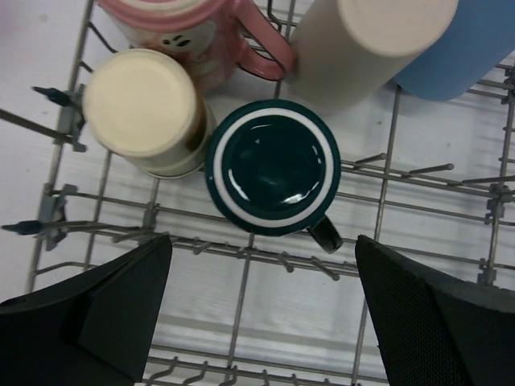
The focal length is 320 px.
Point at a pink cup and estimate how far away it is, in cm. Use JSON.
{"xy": [195, 31], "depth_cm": 17.1}
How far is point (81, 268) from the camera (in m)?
0.30
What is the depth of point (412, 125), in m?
0.32
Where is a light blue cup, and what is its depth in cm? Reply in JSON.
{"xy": [478, 39], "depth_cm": 20.8}
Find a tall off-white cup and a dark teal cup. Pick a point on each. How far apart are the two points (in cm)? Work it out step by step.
Tall off-white cup: pixel (146, 112), depth ~ 17.9 cm
Dark teal cup: pixel (272, 162), depth ~ 18.4 cm
Difference across the image ~ 7.7 cm
Depth difference = 18.4 - 17.9 = 0.5 cm
Total distance = sqrt(difference across the image**2 + depth difference**2) = sqrt(7.7**2 + 0.5**2) = 7.7 cm
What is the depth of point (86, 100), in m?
0.18
